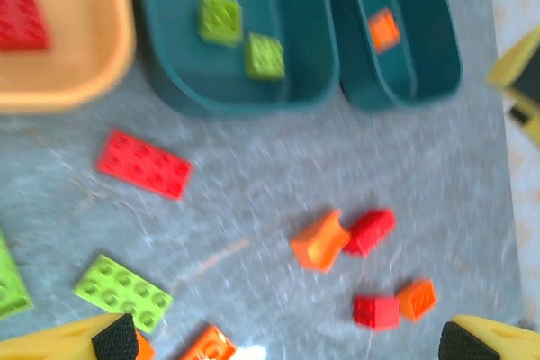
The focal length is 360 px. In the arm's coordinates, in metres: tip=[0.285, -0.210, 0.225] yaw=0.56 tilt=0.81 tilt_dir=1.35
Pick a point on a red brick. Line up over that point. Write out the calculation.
Red brick: pixel (20, 20)
Going straight down, the gripper lands at: (128, 269)
Gap right in the picture ~ -0.071 m
Gap up in the picture ~ 0.165 m
Picture right, in the arm's axes = (cos(yaw), sin(yaw)) = (cos(0.56), sin(0.56)) = (0.847, 0.531)
Picture up, in the arm's axes = (-sin(yaw), cos(yaw)) = (-0.531, 0.847)
Move = gap right * picture right + gap up * picture up = -0.071 * (0.847, 0.531) + 0.165 * (-0.531, 0.847) = (-0.148, 0.102) m
New position = tip + move = (0.285, -0.210) + (-0.148, 0.102) = (0.137, -0.108) m
Distance to move = sqrt((-0.148)**2 + 0.102**2) = 0.180 m
Lined up before the move (within 0.02 m)? 0.180 >= 0.02, so no
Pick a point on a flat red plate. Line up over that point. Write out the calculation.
Flat red plate: pixel (145, 166)
Going straight down, the gripper lands at: (128, 269)
Gap right in the picture ~ 0.009 m
Gap up in the picture ~ 0.078 m
Picture right, in the arm's axes = (cos(yaw), sin(yaw)) = (cos(0.56), sin(0.56)) = (0.847, 0.531)
Picture up, in the arm's axes = (-sin(yaw), cos(yaw)) = (-0.531, 0.847)
Move = gap right * picture right + gap up * picture up = 0.009 * (0.847, 0.531) + 0.078 * (-0.531, 0.847) = (-0.034, 0.071) m
New position = tip + move = (0.285, -0.210) + (-0.034, 0.071) = (0.251, -0.139) m
Distance to move = sqrt((-0.034)**2 + 0.071**2) = 0.079 m
Lined up before the move (within 0.02 m)? 0.079 >= 0.02, so no
